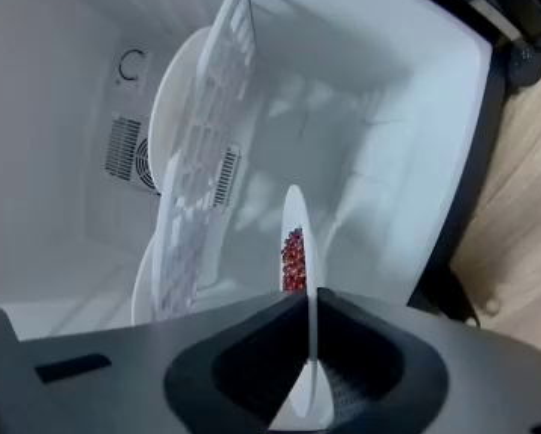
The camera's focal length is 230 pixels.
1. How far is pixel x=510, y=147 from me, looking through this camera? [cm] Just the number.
10.6
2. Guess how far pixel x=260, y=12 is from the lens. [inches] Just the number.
5.7
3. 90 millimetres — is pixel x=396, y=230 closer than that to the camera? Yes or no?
No
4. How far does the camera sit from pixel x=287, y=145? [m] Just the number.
0.305
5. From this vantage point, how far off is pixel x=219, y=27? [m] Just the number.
0.118
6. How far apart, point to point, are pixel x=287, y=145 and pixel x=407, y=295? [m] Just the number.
0.238
